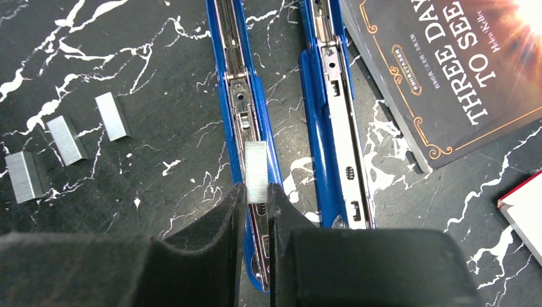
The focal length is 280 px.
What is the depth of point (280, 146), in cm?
20.1
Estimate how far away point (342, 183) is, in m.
0.173
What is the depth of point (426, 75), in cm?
19.5
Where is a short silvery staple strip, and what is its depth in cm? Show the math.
Position in the image: (256, 171)
Edge pixels: (256, 141), (256, 203)
Apparent span = 203 − 141 = 62 px
Real span ≈ 3.4 cm
Distance = focal length × real span ÷ apparent span = 280 × 3.4 ÷ 62 = 15.4 cm
